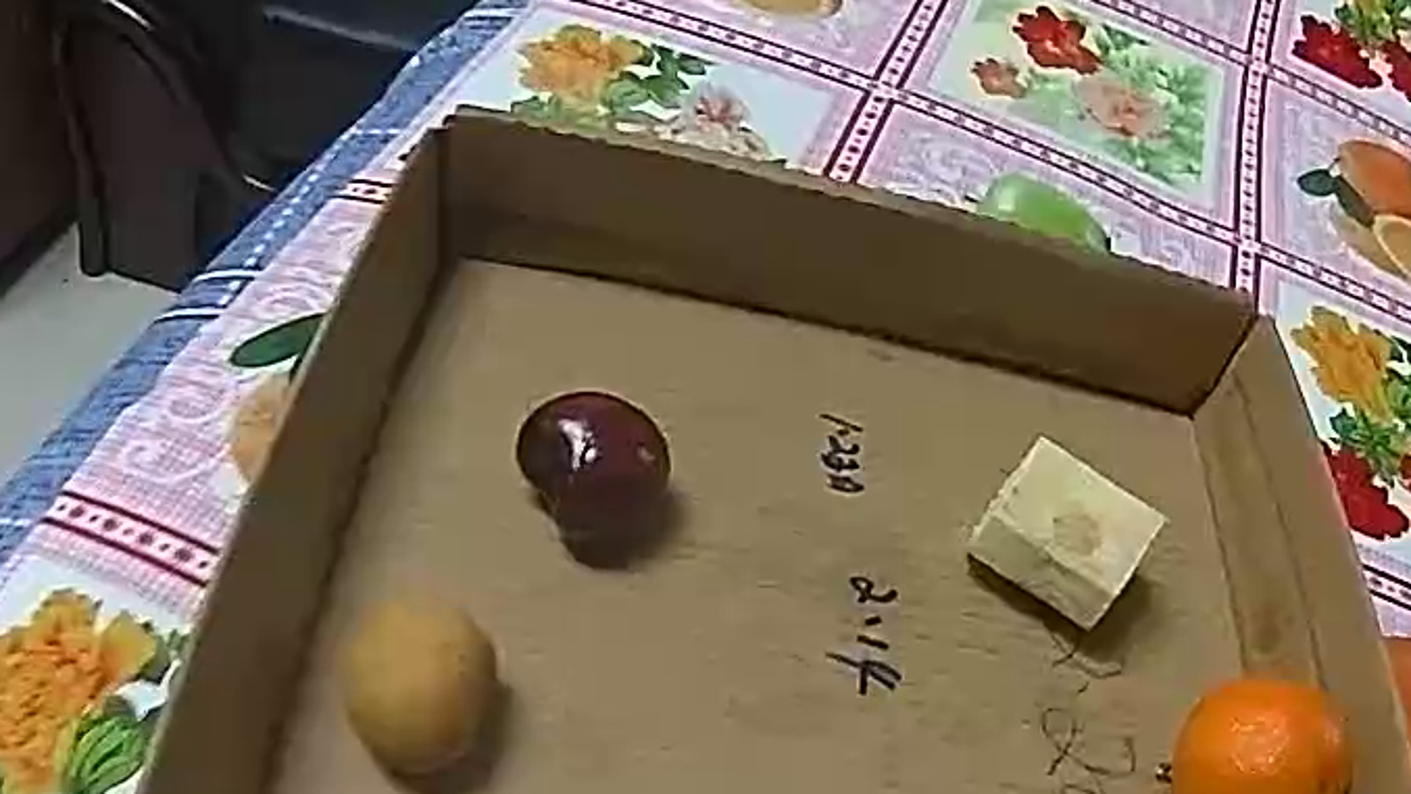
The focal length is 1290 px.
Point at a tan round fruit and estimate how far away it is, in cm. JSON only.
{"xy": [424, 686], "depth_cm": 20.2}
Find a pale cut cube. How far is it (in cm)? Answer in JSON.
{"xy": [1063, 534], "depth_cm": 24.7}
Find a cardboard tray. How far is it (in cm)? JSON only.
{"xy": [830, 232], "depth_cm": 29.0}
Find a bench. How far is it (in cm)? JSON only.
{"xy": [1247, 40], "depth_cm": 44.7}
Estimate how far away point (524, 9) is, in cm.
38.4
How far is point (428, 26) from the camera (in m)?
1.078
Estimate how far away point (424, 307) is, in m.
0.284
